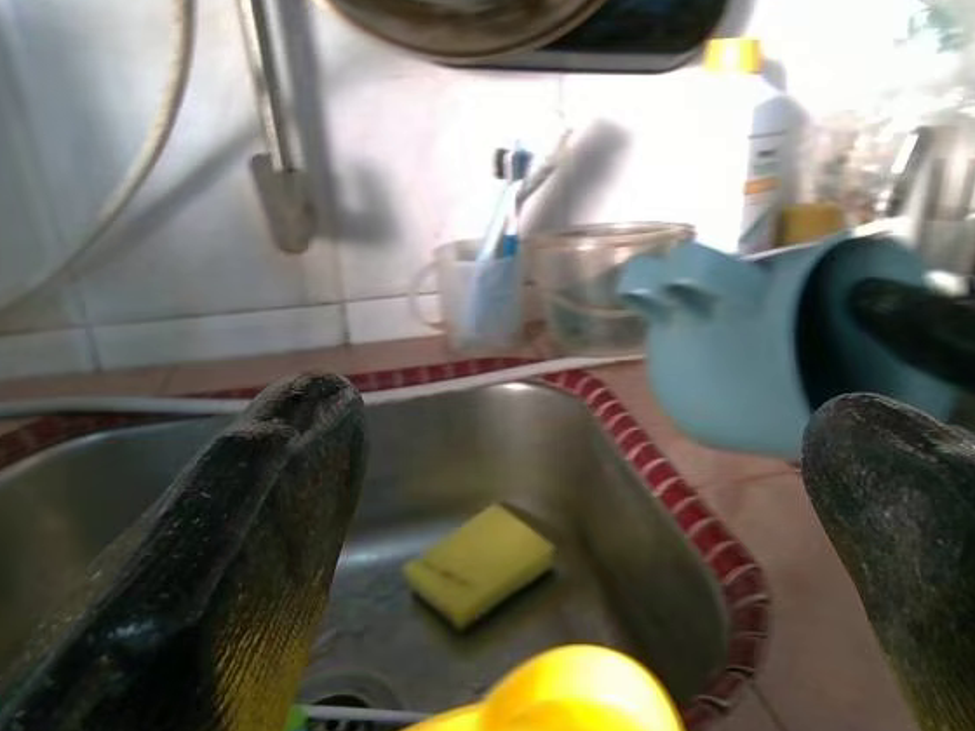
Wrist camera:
With the gripper camera view in mind, would the yellow sponge be wider than 20 cm?
a: Yes b: No
Answer:
b: No
Suppose the mug doesn't move. Would the yellow sponge have to travel farther from the camera or closer to the camera to reach it?
a: closer b: farther
Answer:
a: closer
I need the yellow sponge at the mug. Do I move it left or right in the picture?
a: right b: left
Answer:
a: right
In this photo, which way must the mug travel vertically to reach the yellow sponge: up or down?
a: up b: down
Answer:
b: down
